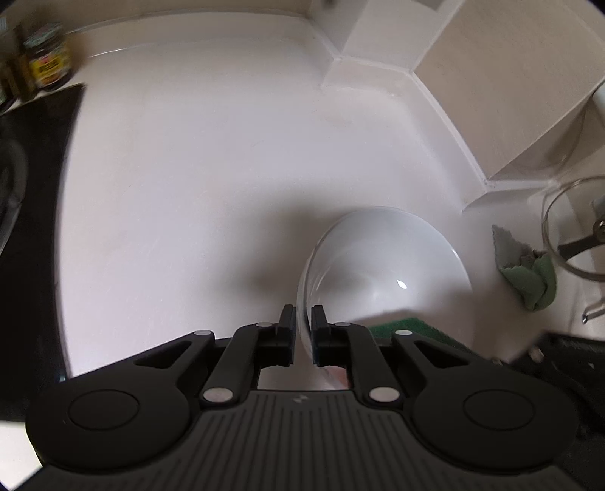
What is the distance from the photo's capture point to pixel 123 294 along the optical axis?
0.643 ft

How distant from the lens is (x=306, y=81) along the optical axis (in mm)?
359

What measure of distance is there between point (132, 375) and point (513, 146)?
433 mm

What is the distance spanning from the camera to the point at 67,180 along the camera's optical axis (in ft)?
0.69

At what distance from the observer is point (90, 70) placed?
0.859 feet

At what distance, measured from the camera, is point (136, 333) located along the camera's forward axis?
18.8 centimetres

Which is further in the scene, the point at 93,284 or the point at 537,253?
the point at 537,253

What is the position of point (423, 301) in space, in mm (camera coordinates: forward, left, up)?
(201, -98, -40)

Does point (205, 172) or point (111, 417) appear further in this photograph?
point (205, 172)

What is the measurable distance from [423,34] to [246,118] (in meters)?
0.30

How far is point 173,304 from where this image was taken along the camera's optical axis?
0.21 metres

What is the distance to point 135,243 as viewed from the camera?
21.4 centimetres

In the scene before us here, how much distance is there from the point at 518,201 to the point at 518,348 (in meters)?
0.30

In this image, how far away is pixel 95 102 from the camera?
0.819 feet

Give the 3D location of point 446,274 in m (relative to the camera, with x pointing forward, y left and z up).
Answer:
(0.191, -0.112, -0.019)

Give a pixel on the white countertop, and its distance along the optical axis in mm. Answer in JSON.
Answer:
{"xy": [197, 181], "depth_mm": 252}

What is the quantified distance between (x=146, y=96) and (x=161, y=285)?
24.0 centimetres

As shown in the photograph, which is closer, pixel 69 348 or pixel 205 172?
pixel 69 348
